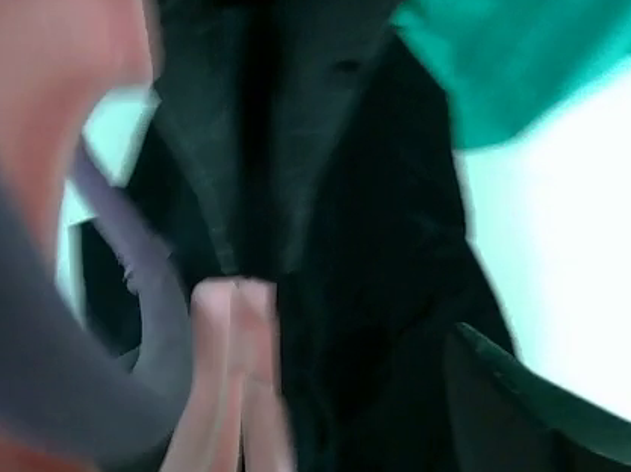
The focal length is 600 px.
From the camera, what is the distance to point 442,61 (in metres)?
0.464

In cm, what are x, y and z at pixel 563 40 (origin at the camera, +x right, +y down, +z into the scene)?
(16.0, -12.6, 38.3)

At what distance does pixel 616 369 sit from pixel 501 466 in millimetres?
394

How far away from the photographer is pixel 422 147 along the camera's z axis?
0.432 m

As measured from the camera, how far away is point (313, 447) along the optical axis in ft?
1.053

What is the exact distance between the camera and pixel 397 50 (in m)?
0.453

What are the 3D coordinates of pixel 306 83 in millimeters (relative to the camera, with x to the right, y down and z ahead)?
(-2, -32, 129)

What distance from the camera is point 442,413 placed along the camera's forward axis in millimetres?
360

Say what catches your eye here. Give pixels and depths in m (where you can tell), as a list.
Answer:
- t-shirt [366,350]: 0.360 m
- hanger [248,410]

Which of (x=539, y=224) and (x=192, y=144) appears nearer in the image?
(x=192, y=144)

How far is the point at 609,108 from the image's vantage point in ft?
1.710

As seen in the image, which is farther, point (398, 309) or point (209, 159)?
point (398, 309)

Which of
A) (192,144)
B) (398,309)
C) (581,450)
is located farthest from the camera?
(398,309)

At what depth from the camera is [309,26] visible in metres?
0.112

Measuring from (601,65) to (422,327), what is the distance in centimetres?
20.6

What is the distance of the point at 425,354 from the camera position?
1.230ft

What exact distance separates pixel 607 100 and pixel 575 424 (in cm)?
51.6

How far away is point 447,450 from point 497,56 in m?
0.275
